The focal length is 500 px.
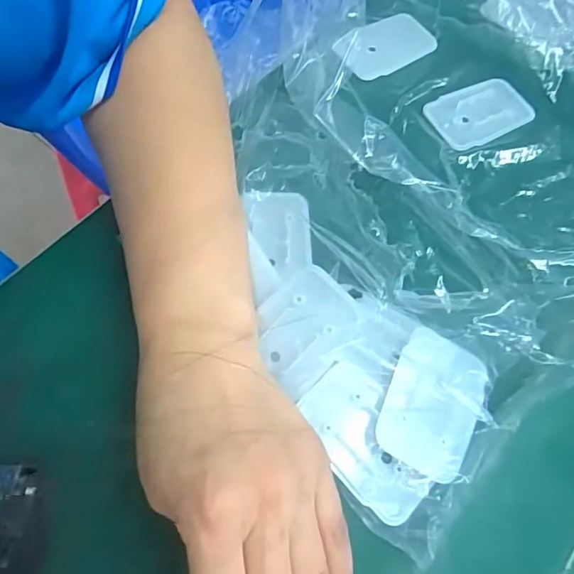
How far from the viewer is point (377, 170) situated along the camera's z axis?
29.5 cm

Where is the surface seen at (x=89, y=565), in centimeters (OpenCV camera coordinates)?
(-8.8, 12.4, 22.3)

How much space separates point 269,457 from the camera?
0.610 feet

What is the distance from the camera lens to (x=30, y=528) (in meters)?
0.221

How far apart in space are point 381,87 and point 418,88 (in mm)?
27

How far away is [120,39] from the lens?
236mm

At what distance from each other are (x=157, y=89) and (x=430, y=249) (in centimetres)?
16.6

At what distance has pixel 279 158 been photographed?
281 millimetres

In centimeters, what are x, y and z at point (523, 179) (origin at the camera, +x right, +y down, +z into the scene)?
(14.9, -6.8, 31.5)

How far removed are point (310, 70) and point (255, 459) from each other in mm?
230

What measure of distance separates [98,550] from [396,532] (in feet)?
0.439

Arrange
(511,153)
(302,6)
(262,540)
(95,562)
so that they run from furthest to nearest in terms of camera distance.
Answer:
(511,153), (302,6), (95,562), (262,540)

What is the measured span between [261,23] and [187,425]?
0.246m

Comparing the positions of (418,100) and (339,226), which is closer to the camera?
(339,226)

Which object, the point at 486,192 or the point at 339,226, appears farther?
the point at 486,192

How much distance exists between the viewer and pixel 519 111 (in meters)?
0.336

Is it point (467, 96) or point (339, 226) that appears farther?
point (467, 96)

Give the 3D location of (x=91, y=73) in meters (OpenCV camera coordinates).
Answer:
(-0.092, -0.100, 0.235)

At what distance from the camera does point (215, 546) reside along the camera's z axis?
0.169 m

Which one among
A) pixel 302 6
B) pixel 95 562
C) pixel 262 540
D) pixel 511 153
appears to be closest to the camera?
pixel 262 540

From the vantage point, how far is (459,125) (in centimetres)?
33.3

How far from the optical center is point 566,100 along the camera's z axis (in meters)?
0.332

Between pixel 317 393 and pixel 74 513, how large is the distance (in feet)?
0.404
